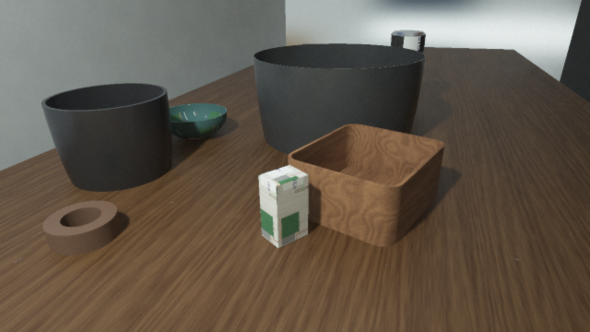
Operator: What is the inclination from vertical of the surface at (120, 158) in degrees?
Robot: Roughly 5°.
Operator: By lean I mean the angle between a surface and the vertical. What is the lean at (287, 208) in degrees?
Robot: Roughly 0°.
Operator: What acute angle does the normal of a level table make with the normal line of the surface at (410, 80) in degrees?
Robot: Roughly 88°.
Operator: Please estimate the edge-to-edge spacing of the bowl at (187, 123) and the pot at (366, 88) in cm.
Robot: Roughly 5 cm.
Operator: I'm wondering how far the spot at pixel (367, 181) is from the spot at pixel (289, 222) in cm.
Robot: Roughly 7 cm.
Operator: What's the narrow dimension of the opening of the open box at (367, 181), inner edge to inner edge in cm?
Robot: Roughly 10 cm.
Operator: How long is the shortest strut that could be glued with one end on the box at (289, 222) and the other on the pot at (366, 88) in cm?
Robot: Roughly 14 cm.
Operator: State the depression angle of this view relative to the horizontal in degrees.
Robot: Roughly 24°.
